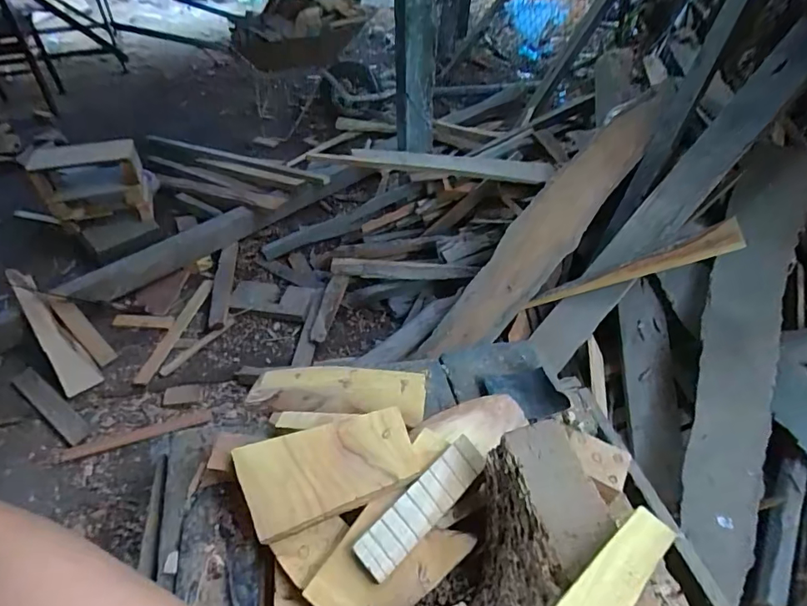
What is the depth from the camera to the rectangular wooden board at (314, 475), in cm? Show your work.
Edges: (245, 498), (411, 442)
Actual size across the line of sight ≈ 22.2 cm
Apparent size = √((411 − 245)² + (498 − 442)²) = 175 px
Focal length ≈ 490 px
Depth = focal length × actual size / apparent size = 490 × 22.2 / 175 = 62.2 cm
